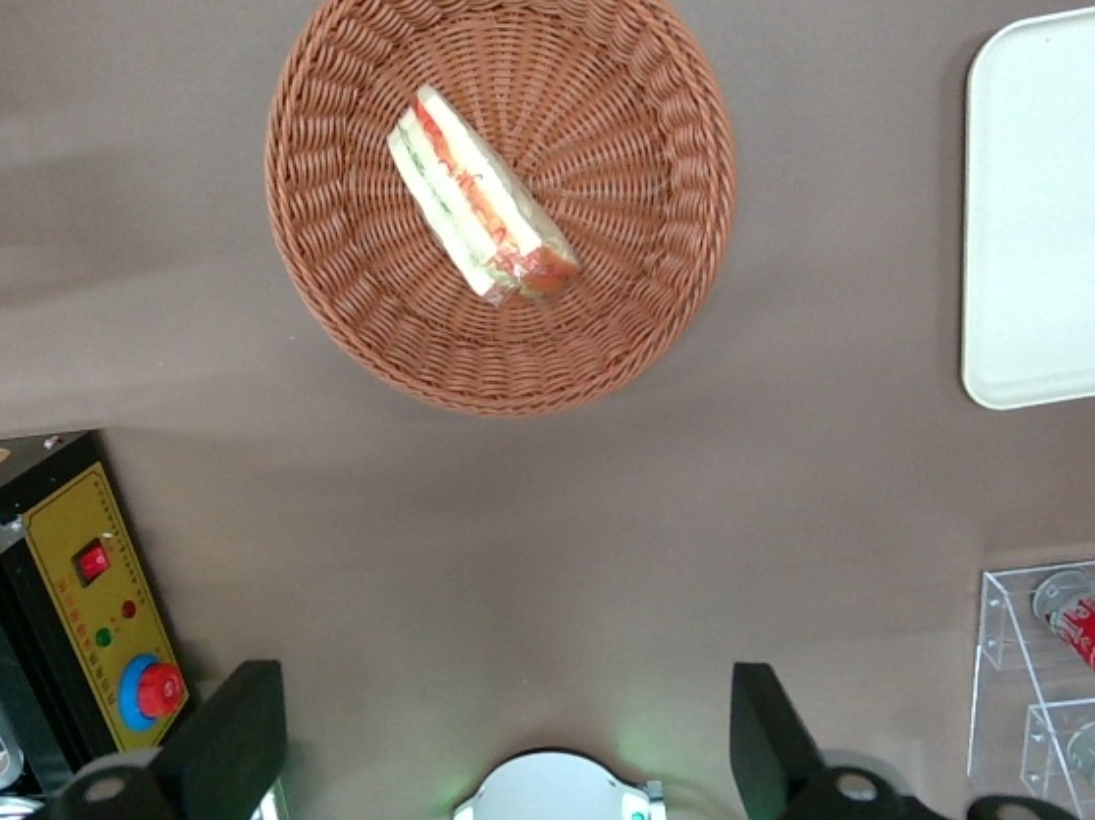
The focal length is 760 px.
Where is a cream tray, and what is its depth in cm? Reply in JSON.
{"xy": [1086, 206], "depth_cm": 52.4}
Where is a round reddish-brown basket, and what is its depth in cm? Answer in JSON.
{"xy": [330, 303], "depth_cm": 50.8}
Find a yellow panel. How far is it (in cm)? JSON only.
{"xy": [95, 597], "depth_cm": 56.4}
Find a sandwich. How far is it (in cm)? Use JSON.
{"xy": [477, 195], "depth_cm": 43.5}
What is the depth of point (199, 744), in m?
0.116
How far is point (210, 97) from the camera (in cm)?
50.4
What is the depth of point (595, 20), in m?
0.463
